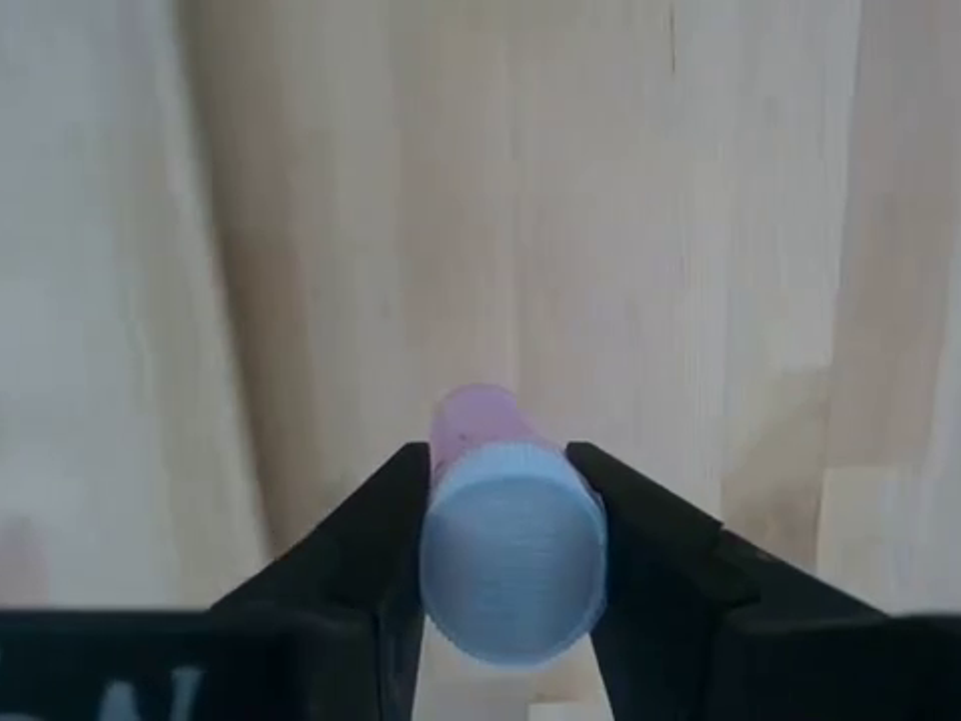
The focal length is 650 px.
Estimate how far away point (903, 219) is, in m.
0.274
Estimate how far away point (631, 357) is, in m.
0.290
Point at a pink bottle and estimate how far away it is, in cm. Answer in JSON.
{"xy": [513, 527], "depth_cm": 7.7}
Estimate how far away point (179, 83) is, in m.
0.226
